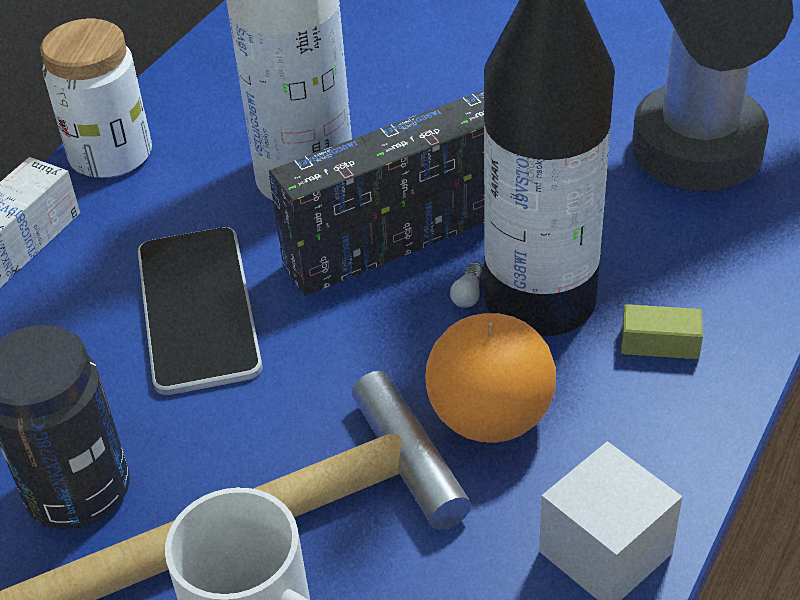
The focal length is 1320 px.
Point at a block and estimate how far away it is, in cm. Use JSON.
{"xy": [608, 523], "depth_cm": 70.4}
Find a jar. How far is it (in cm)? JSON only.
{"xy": [58, 429], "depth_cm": 71.7}
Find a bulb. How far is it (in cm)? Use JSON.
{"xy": [467, 286], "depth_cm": 88.5}
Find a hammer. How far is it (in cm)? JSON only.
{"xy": [295, 489], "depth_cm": 76.6}
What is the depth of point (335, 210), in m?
0.876
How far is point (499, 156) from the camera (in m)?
0.787
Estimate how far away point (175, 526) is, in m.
0.660
